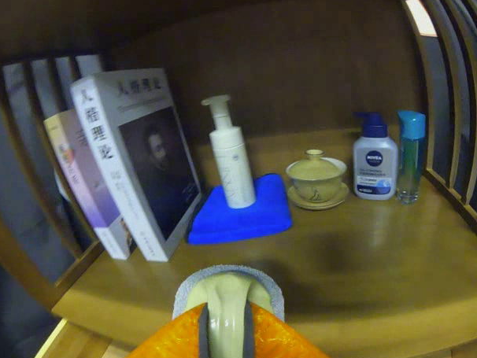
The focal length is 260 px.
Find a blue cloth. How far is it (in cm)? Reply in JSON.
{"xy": [223, 223], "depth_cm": 33.5}
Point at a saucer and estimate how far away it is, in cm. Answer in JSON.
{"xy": [297, 200], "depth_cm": 36.0}
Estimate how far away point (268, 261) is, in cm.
28.2
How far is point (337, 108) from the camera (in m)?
0.36
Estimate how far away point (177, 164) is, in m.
0.36
